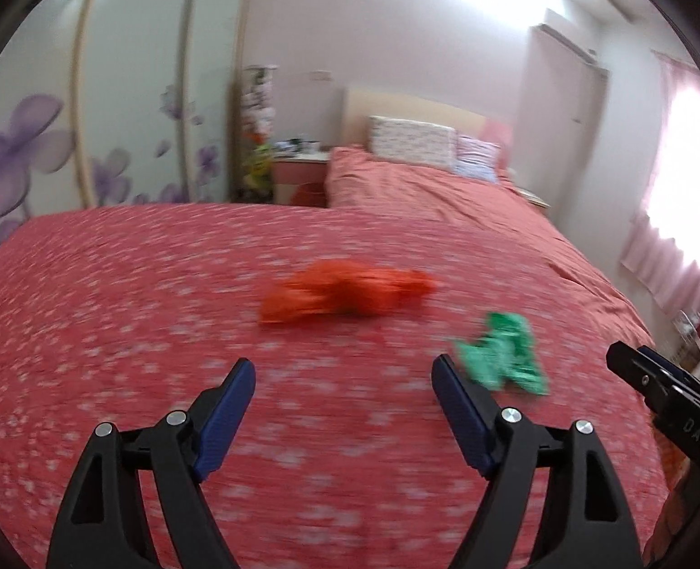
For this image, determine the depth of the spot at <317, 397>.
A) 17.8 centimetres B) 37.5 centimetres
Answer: A) 17.8 centimetres
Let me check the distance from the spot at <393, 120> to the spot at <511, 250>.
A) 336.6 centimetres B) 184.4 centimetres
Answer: B) 184.4 centimetres
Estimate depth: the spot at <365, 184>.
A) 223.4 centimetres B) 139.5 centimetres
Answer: B) 139.5 centimetres
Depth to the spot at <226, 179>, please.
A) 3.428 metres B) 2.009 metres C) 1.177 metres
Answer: B) 2.009 metres
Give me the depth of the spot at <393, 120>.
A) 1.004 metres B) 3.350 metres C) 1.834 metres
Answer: C) 1.834 metres
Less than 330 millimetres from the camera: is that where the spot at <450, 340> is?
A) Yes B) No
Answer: A) Yes
